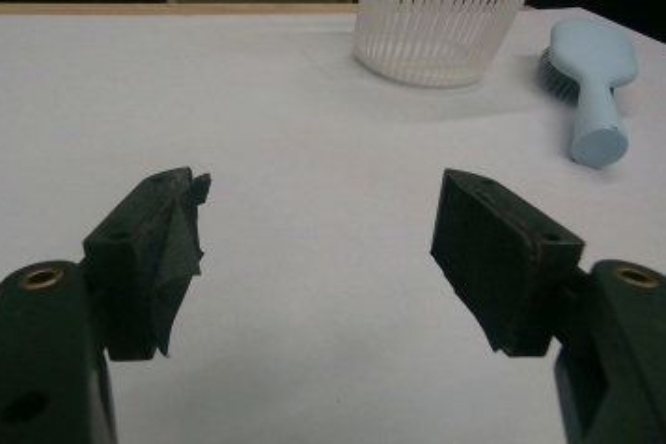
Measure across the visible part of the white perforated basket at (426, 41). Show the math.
True size: about 12.1 cm
Opposite edges: (353, 43), (500, 43)
Apparent size = 500 - 353 = 147 px
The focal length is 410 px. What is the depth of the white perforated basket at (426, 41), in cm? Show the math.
Depth = focal length * true size / apparent size = 410 * 12.1 / 147 = 33.7 cm
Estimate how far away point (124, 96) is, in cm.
26.8
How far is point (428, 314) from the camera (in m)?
0.173
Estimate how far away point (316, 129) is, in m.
0.269
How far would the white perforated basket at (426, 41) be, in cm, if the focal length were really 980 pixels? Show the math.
Depth = focal length * true size / apparent size = 980 * 12.1 / 147 = 80.7 cm
